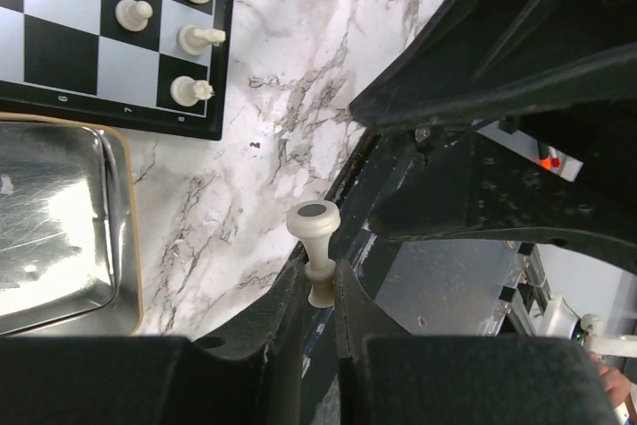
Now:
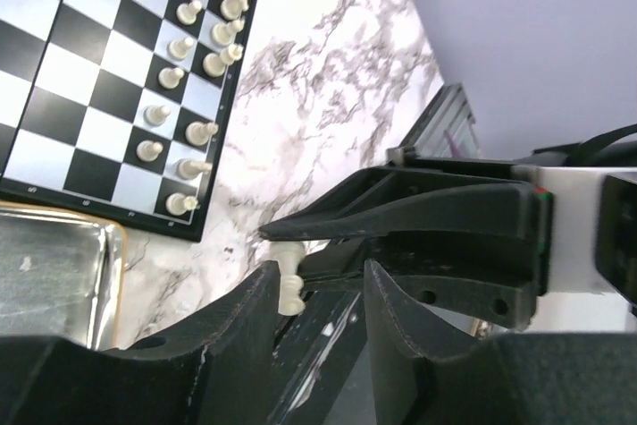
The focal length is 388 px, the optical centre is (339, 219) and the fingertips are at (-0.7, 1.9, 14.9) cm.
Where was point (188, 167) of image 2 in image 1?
[191, 38]
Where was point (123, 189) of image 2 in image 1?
[109, 75]
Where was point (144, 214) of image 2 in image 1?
[144, 108]
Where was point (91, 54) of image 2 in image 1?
out of view
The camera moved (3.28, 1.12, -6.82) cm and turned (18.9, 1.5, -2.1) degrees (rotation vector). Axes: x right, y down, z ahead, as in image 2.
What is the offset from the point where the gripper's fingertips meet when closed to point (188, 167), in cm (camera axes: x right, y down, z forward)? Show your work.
Match in image 1: (191, 38)
Lens distortion: small
Corrected for the turn = (191, 38) rotated by (-18.9, -1.5, 2.1) degrees = (197, 172)
Parallax in x = 197 - 188 = 9 px, too small to triangulate
Estimated depth ≈ 32.4 cm
Right of the camera = (x - centre x) × depth / focal length = (188 - 339) × 32.4 / 388 = -12.6 cm
Down from the camera = (y - centre y) × depth / focal length = (167 - 219) × 32.4 / 388 = -4.3 cm
Offset = (right, down, depth) - fingertips = (-12.6, -4.3, 32.4) - (-0.7, 1.9, 14.9) = (-11.9, -6.2, 17.5) cm
Between the fingers? no
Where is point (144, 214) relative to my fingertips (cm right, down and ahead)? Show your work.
Match in image 1: (144, 108)
Lens distortion: small
Corrected for the turn = (144, 108) rotated by (-18.9, -1.5, 2.1) degrees = (141, 231)
Parallax in y = 231 - 214 = 17 px
Pixels from centre = 231 - 219 = 12 px
Depth = (focal length × move down - pixels from centre × move ahead) / parallax = (388 × 1.12 - 12 × (-6.82)) / 17 = (434.56 - (-81.84)) / 17 = 516.4 / 17 = 30.4 cm
Right of the camera = (x - centre x) × depth / focal length = (144 - 339) × 30.4 / 388 = -15.3 cm
Down from the camera = (y - centre y) × depth / focal length = (214 - 219) × 30.4 / 388 = -0.4 cm
Offset = (right, down, depth) - fingertips = (-15.3, -0.4, 30.4) - (-0.7, 1.9, 14.9) = (-14.6, -2.3, 15.5) cm
Between the fingers? no
